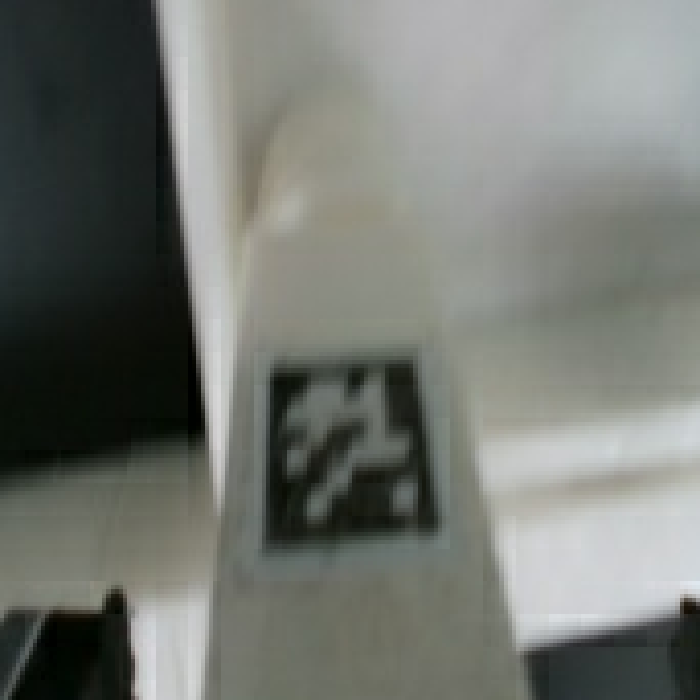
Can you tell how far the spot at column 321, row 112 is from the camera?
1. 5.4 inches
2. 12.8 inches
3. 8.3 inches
1.
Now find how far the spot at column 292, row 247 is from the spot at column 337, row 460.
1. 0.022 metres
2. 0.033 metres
2.
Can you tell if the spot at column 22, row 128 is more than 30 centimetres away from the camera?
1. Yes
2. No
2.
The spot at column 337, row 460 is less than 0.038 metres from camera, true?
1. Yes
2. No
2.
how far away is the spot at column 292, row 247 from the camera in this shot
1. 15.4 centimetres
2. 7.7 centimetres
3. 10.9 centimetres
3.
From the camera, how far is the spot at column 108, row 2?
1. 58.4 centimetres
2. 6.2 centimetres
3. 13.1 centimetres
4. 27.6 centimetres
3.
